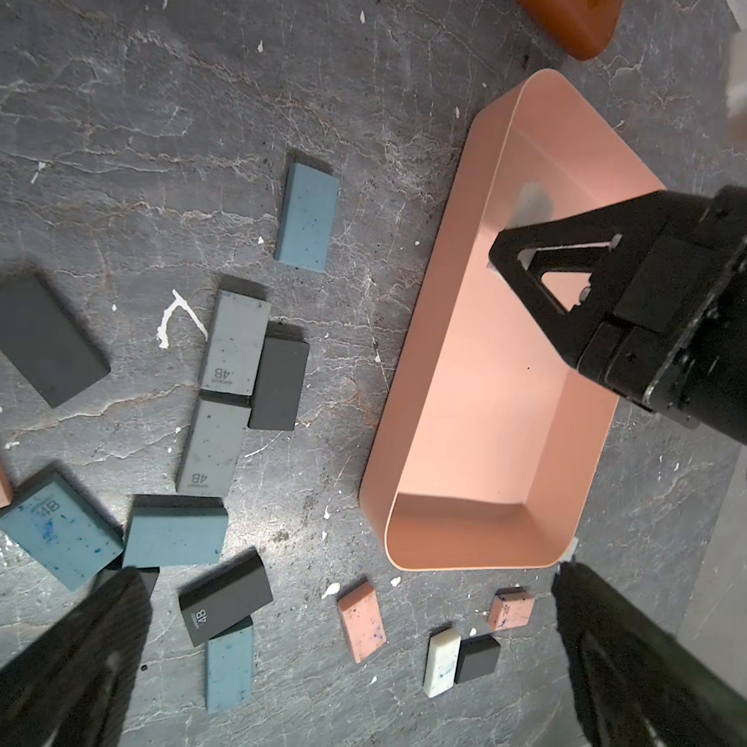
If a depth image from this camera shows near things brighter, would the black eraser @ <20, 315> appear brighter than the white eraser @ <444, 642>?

yes

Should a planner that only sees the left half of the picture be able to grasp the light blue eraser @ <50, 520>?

yes

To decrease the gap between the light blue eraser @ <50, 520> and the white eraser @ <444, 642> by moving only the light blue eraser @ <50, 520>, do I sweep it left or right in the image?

right

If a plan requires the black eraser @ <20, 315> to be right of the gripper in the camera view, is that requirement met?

no

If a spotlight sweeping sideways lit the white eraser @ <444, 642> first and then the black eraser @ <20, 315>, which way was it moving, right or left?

left

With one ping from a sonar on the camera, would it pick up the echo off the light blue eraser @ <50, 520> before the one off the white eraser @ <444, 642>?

yes

